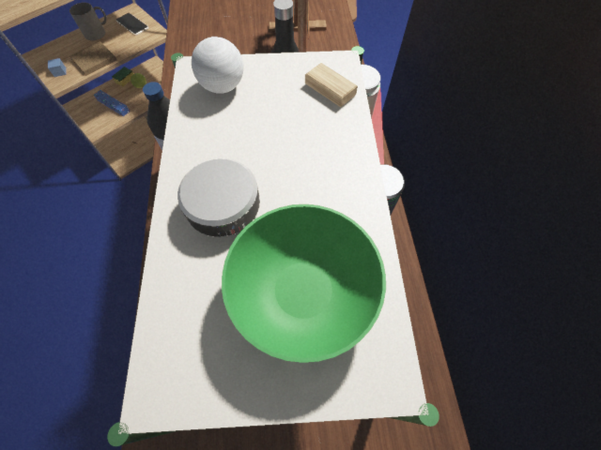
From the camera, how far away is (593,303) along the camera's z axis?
25.81 inches

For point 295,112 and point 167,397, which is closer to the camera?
point 167,397

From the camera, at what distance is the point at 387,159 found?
0.774m

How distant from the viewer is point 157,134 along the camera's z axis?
0.624 meters

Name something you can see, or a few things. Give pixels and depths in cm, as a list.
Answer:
- ball (217,65): 42.4 cm
- can (219,197): 36.2 cm
- bowl (303,282): 35.2 cm
- block (331,84): 46.0 cm

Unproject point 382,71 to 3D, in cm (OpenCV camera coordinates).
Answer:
(53.8, -100.5, 226.9)

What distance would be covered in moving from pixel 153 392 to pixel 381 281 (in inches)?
8.92

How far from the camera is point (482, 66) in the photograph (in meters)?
0.928

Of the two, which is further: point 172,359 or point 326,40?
point 326,40

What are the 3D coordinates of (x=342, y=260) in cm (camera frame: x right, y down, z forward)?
(4.3, 3.6, 35.4)

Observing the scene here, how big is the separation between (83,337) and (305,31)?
1.529 metres

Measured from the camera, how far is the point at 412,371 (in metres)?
0.318

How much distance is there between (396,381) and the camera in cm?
31.5

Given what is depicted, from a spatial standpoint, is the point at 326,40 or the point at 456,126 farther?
the point at 456,126

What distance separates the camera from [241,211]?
0.355m

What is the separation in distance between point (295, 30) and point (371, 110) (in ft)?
1.287

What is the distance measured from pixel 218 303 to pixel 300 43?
25.49 inches

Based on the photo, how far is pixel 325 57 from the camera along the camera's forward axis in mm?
511
